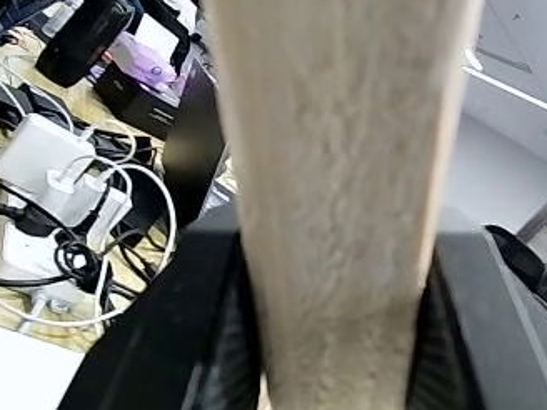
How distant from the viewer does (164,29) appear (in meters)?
1.225

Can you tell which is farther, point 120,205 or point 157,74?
point 157,74

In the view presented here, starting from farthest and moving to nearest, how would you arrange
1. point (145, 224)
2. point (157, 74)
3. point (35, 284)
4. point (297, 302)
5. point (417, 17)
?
1. point (157, 74)
2. point (145, 224)
3. point (35, 284)
4. point (297, 302)
5. point (417, 17)

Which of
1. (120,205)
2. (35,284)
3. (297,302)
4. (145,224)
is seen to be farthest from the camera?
(145,224)

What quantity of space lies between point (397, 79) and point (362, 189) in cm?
1.4

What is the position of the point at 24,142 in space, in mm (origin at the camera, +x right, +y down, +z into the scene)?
(-257, -66, 565)

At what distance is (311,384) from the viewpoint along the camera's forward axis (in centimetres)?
7.8

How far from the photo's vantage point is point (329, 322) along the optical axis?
7.0 cm

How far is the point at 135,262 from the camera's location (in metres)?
0.700

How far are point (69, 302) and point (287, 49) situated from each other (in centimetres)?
51.7

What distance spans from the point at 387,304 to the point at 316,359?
1.5 cm

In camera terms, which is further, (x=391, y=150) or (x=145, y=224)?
(x=145, y=224)

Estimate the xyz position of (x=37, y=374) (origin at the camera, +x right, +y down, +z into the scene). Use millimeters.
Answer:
(-186, 135, 434)

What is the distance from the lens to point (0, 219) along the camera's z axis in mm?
540

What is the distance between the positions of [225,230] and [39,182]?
0.548m

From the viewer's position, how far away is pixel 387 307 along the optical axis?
0.217 feet

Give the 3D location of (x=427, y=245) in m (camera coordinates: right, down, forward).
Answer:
(0.019, 0.005, 0.061)

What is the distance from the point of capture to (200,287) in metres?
0.068

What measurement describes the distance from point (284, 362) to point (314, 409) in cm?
1.2

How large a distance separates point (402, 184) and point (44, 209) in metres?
0.558

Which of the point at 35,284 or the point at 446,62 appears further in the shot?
the point at 35,284

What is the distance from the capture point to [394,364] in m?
0.073

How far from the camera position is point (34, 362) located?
0.443 m
